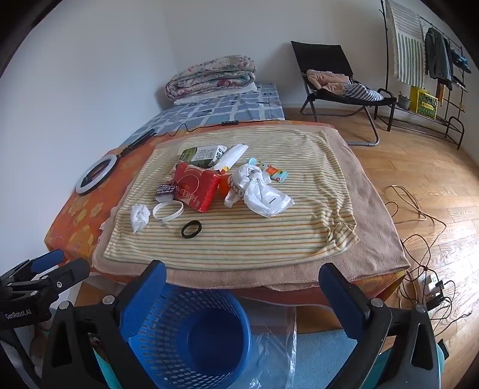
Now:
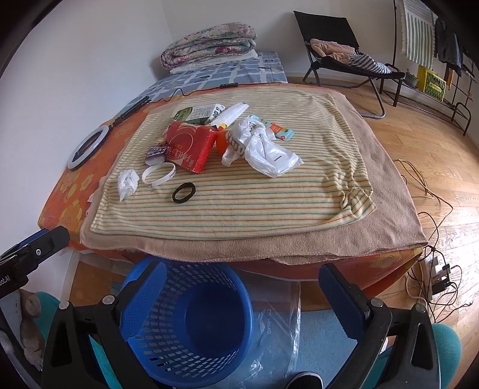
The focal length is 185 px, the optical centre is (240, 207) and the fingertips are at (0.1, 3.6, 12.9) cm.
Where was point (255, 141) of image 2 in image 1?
[253, 186]
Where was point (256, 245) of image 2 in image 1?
[253, 275]
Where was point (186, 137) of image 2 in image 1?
[193, 178]
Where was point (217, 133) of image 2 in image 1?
[220, 177]
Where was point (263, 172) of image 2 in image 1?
[259, 213]
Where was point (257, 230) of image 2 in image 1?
[254, 263]
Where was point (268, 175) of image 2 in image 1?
[264, 216]
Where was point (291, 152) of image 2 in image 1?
[284, 194]
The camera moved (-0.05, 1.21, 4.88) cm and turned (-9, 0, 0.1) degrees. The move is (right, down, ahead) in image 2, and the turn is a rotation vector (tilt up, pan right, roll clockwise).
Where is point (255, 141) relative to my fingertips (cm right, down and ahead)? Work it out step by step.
Match in image 1: (253, 186)
Lens distortion: too large to triangulate
Depth: about 26.7 cm
Right of the camera: about 2.2 cm
Down from the camera: about -10.0 cm
Offset = (right, down, depth) - fingertips = (2.2, -10.0, 26.7) - (0.1, 3.6, 12.9) = (2.1, -13.6, 13.8) cm
Would the fingertips close on that exact spot? no
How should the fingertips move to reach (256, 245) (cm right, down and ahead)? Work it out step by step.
Match in image 1: (253, 275)
Lens distortion: small
Corrected for the turn = (253, 275) rotated by (9, 0, -0.1) degrees = (253, 244)
Disparity in x = 253 - 256 = -3 px, too small to triangulate
Depth: about 22.4 cm
Right of the camera = (x - centre x) * depth / focal length = (256 - 240) * 22.4 / 185 = 1.9 cm
Down from the camera = (y - centre y) * depth / focal length = (245 - 207) * 22.4 / 185 = 4.6 cm
Offset = (right, down, depth) - fingertips = (1.9, 4.6, 22.4) - (0.1, 3.6, 12.9) = (1.8, 1.0, 9.5) cm
Would the fingertips close on that exact spot? no
